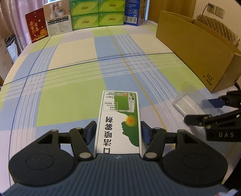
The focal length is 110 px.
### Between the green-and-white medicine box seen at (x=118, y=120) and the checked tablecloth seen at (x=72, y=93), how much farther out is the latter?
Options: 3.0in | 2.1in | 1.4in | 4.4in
3.0in

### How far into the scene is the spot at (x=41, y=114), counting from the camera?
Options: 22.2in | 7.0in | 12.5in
7.0in

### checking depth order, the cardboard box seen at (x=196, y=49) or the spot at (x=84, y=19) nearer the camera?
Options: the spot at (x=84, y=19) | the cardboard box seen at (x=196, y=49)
the cardboard box seen at (x=196, y=49)

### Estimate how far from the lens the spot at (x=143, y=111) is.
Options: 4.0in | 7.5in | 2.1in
7.5in

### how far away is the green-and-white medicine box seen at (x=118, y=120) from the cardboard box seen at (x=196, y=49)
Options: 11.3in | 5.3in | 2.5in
11.3in

